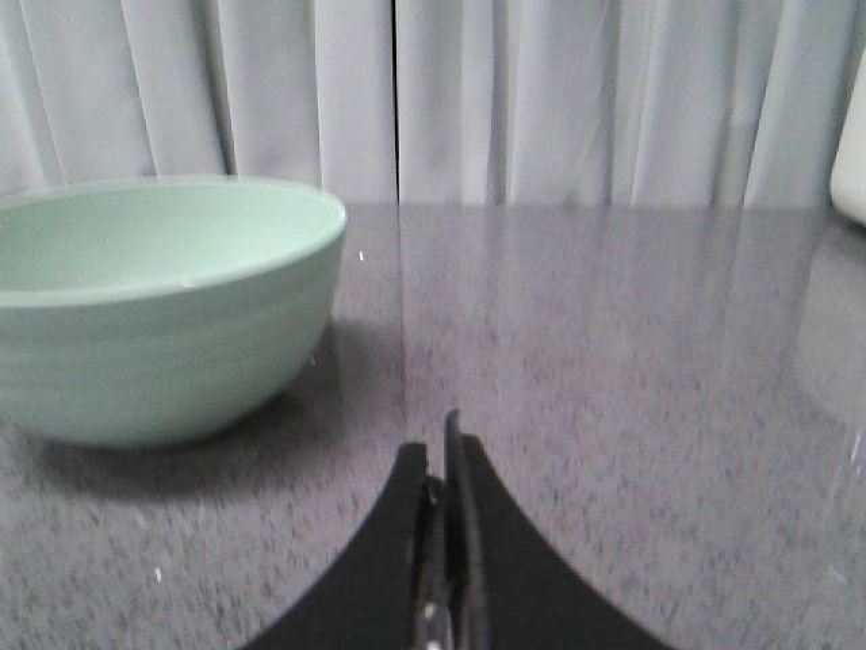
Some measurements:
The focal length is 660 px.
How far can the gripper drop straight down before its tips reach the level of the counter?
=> 10.6cm
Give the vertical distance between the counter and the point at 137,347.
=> 7.5cm
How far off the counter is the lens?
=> 18.0cm
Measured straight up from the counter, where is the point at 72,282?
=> 5.0cm
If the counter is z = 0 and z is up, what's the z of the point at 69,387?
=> 5.9cm
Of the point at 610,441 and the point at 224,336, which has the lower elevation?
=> the point at 610,441
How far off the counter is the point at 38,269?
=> 6.2cm
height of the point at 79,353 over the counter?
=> 7.5cm
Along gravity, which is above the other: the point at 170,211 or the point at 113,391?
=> the point at 170,211
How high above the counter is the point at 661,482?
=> 0.0cm
